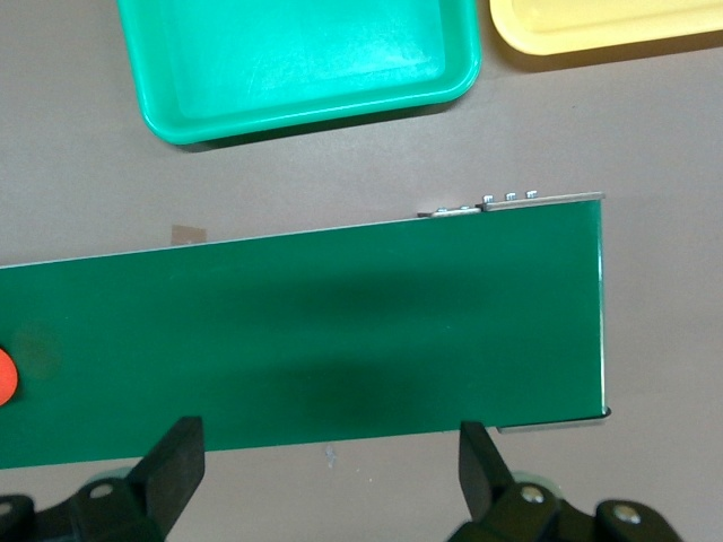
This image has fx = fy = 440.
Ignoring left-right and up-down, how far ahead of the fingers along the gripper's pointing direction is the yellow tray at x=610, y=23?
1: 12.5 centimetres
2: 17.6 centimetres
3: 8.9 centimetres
2
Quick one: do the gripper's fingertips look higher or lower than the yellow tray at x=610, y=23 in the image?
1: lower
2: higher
1
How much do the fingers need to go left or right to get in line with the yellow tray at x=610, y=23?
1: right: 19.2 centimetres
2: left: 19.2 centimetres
1
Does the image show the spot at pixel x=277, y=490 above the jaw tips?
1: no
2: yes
1
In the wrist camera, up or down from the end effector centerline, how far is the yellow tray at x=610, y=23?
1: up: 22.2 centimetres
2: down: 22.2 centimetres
1
